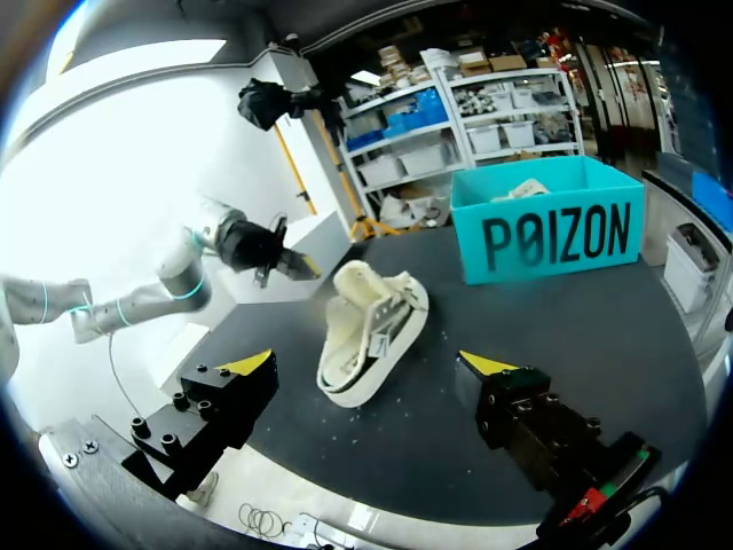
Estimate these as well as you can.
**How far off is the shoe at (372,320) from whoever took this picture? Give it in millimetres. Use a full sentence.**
Looking through the camera, the shoe at (372,320) is about 333 mm away.

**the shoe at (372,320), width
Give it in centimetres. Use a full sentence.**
The shoe at (372,320) measures 12.9 cm across.

